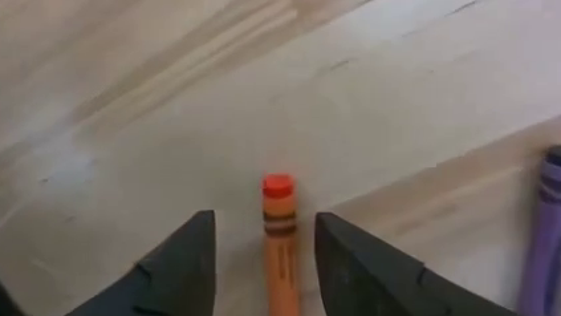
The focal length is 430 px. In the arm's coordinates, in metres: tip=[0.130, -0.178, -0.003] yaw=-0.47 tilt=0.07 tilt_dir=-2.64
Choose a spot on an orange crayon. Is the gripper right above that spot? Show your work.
Orange crayon: pixel (279, 274)
Where the gripper would land: (267, 228)
Error right in the image ≈ 0.003 m
Error up in the image ≈ -0.013 m
Image right, in the arm's axes = (cos(yaw), sin(yaw)) = (cos(-0.47), sin(-0.47)) = (0.892, -0.453)
Image up, in the arm's axes = (-sin(yaw), cos(yaw)) = (0.453, 0.892)
Move = error right × image right + error up × image up = 0.003 × (0.892, -0.453) + (-0.013) × (0.453, 0.892) = (-0.003, -0.013) m
Target = tip + move = (0.130, -0.178) + (-0.003, -0.013) = (0.127, -0.191) m
Distance to move = √((-0.003)² + (-0.013)²) = 0.013 m
Lined up (within 0.02 m)? 0.013 < 0.02, so yes
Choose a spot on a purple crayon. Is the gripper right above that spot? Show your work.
Purple crayon: pixel (553, 227)
Where the gripper would land: (267, 228)
Error right in the image ≈ 0.069 m
Error up in the image ≈ 0.004 m
Image right, in the arm's axes = (cos(yaw), sin(yaw)) = (cos(-0.47), sin(-0.47)) = (0.892, -0.453)
Image up, in the arm's axes = (-sin(yaw), cos(yaw)) = (0.453, 0.892)
Move = error right × image right + error up × image up = 0.069 × (0.892, -0.453) + 0.004 × (0.453, 0.892) = (0.063, -0.028) m
Target = tip + move = (0.130, -0.178) + (0.063, -0.028) = (0.193, -0.206) m
Distance to move = √(0.063² + (-0.028)²) = 0.069 m
Lined up (within 0.02 m)? 0.069 ≥ 0.02, so no
